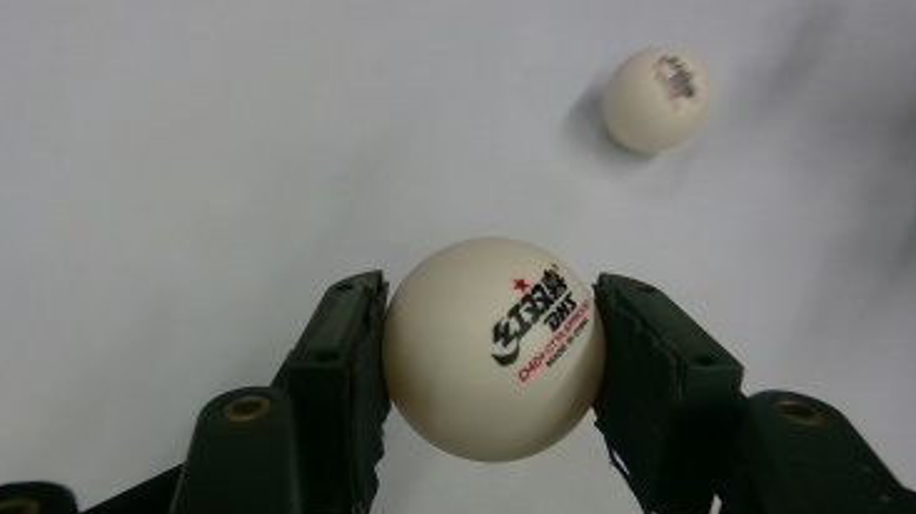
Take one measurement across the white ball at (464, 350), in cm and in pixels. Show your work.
Physical size ≈ 3.5 cm
Edge pixels: (383, 350), (602, 350)
Size in pixels = 602 - 383 = 219 px
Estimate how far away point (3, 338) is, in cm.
19.4
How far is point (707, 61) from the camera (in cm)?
25.1
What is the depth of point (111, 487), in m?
0.183
